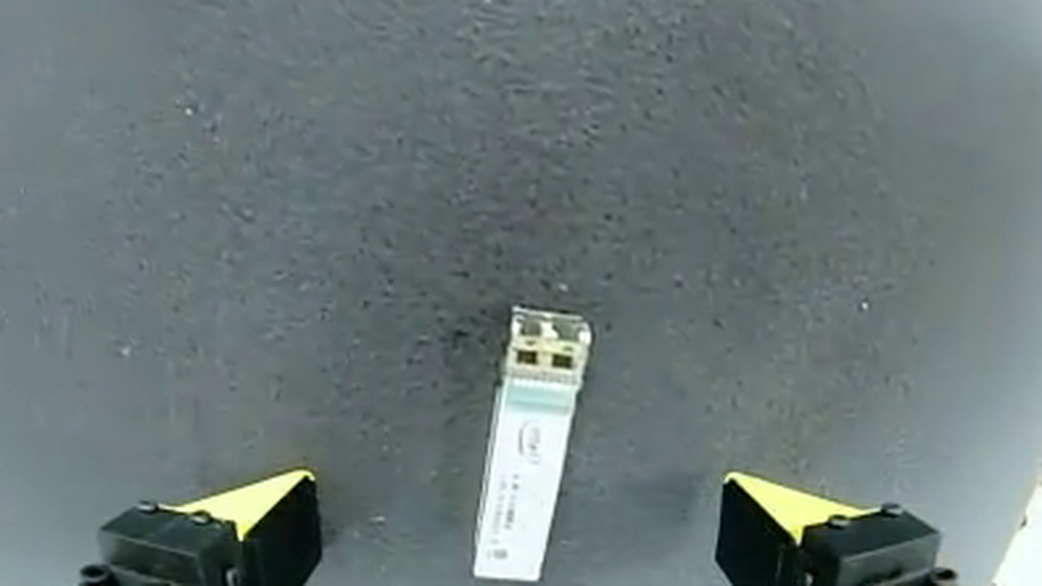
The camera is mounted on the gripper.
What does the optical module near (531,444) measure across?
0.6 in
